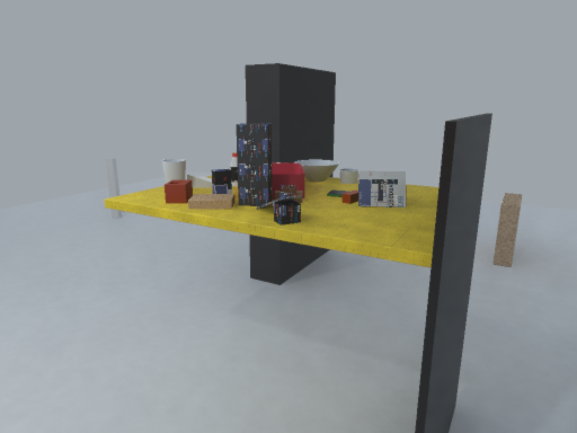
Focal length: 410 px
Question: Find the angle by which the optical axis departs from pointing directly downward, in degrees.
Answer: 75°

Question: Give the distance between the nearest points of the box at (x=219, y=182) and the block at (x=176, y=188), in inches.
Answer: 2.6 inches

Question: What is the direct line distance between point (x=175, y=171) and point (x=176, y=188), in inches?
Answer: 7.1 inches

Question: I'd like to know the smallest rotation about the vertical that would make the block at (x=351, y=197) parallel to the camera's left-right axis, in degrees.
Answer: 50°

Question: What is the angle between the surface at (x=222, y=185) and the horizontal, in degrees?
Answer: 90°

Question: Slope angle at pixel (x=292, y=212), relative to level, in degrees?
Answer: 90°

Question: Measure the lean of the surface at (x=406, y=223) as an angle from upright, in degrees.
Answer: 90°

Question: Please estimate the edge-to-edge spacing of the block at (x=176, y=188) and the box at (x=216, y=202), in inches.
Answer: 0.8 inches

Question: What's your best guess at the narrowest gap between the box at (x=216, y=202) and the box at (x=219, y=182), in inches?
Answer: 0.9 inches

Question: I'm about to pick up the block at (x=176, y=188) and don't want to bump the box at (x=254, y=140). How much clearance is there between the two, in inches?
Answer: 6.4 inches

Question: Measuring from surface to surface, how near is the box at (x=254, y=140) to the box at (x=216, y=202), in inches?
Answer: 0.6 inches

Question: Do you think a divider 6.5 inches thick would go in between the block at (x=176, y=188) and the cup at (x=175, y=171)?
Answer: No

